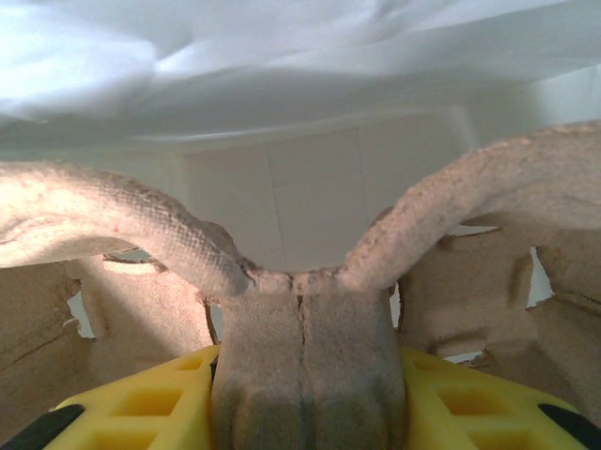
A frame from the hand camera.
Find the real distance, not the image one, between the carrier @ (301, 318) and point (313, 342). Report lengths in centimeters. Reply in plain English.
About 0.5 centimeters, straight-line.
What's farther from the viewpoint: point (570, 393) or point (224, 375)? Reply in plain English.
Point (570, 393) is the farther one.
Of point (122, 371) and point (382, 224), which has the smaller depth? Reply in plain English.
The closer one is point (382, 224).
